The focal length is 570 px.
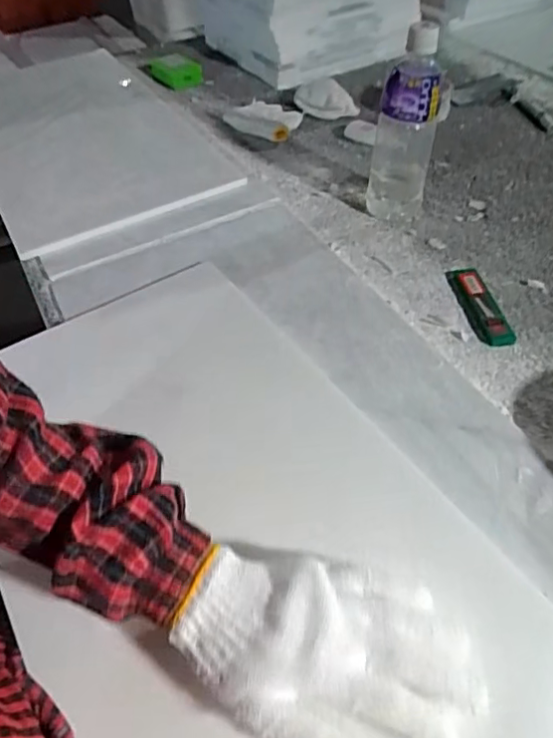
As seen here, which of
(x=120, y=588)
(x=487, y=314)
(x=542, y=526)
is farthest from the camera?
(x=487, y=314)

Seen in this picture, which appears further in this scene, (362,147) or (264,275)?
(362,147)

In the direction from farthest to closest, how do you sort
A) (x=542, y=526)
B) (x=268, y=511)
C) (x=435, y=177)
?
(x=435, y=177) → (x=268, y=511) → (x=542, y=526)

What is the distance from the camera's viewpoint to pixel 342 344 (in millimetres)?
541

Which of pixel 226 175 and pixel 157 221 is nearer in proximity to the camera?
pixel 157 221

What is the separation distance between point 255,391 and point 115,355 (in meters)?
0.15

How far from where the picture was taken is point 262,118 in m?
0.86

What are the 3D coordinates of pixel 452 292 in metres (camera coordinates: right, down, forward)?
(0.184, -0.080, 0.598)

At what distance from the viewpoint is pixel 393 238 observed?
66.3 cm

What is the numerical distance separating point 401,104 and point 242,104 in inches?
14.48

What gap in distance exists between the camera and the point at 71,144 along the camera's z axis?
849mm

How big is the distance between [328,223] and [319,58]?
40.9 cm

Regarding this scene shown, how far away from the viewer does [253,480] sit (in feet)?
1.72

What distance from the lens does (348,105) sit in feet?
2.80

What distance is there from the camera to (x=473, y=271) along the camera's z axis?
61.3 centimetres

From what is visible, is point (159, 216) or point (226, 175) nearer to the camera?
point (159, 216)

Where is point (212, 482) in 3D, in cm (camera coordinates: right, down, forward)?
(-6.1, 10.7, 53.3)

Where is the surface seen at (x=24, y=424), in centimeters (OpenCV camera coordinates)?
(-14.4, 3.2, 32.3)

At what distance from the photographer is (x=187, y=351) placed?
56.5 cm

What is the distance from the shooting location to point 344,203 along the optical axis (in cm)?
71.5

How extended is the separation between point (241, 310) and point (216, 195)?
208mm

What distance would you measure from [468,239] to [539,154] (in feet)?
0.72

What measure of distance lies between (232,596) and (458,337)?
0.35 metres
